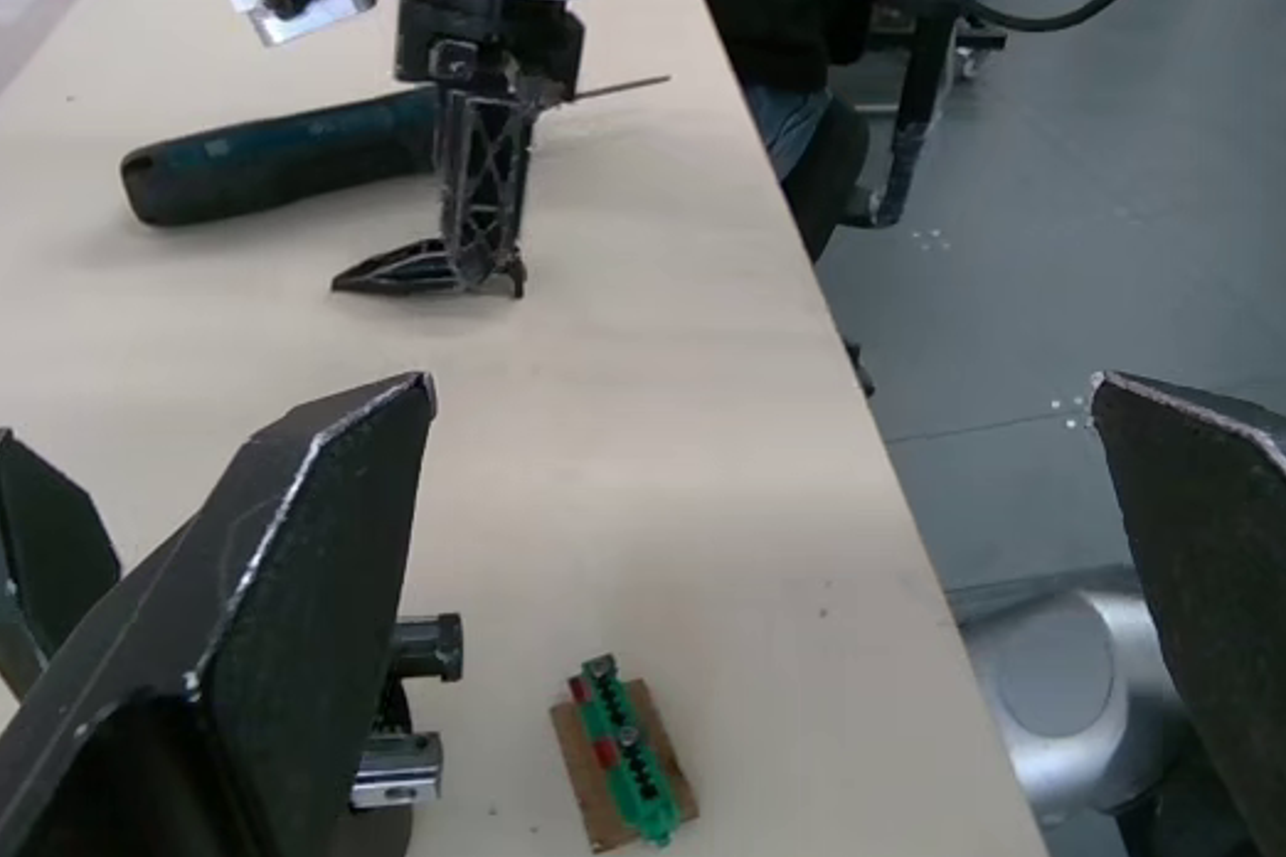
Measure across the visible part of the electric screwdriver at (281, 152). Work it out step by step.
True span: about 3.6 cm
Opposite edges: (274, 120), (292, 202)
Span in the image = sqrt((292 - 274)^2 + (202 - 120)^2) = 84 px
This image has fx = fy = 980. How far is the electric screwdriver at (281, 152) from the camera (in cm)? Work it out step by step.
Distance = focal length * true span / span in the image = 980 * 3.6 / 84 = 42.0 cm
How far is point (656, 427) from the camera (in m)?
0.35
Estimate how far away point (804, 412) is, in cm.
35.7
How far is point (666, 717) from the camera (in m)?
0.26
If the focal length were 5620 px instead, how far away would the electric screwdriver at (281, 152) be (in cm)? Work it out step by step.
Distance = focal length * true span / span in the image = 5620 * 3.6 / 84 = 240.9 cm
